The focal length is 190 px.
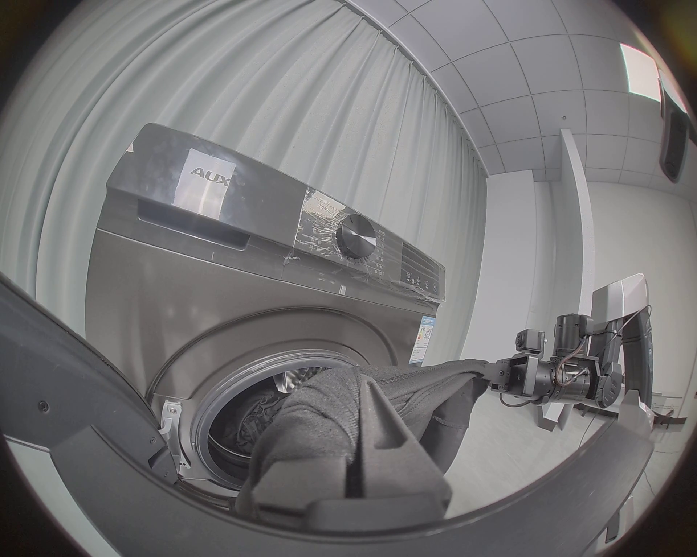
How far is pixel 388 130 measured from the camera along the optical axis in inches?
39.89

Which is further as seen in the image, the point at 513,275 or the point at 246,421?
the point at 513,275

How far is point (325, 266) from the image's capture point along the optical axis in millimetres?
237

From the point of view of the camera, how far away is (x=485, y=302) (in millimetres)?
1994

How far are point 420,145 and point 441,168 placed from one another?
323 millimetres

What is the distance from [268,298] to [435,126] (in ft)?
6.557

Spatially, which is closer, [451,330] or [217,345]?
[217,345]

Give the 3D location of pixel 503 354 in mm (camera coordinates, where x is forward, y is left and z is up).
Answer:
(1723, -1829, -906)

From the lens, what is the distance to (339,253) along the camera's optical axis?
0.795ft

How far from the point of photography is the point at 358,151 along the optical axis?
894 millimetres

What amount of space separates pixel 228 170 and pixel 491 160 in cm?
315.5

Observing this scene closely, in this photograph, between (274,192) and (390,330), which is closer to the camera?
(274,192)

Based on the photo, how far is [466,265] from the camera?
5.938 ft

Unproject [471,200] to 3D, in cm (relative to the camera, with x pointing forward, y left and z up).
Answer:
(179.9, -138.2, 86.9)

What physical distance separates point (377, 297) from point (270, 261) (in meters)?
0.173

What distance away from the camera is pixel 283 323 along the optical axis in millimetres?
226

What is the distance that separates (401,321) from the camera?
0.346 m

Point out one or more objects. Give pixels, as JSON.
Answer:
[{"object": "cloth", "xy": [342, 421]}]
